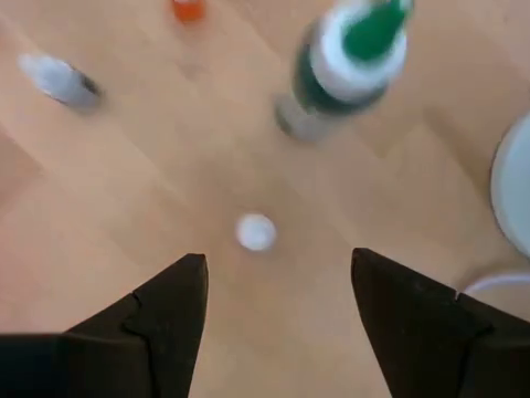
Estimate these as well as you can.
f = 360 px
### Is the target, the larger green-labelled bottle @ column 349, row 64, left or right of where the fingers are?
The larger green-labelled bottle @ column 349, row 64? right.

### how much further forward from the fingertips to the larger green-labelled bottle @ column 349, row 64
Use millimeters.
Around 16 mm forward.

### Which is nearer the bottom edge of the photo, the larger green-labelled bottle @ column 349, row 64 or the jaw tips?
The jaw tips are closer to the bottom edge than the larger green-labelled bottle @ column 349, row 64.

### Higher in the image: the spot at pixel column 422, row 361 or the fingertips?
The fingertips are higher in the image.

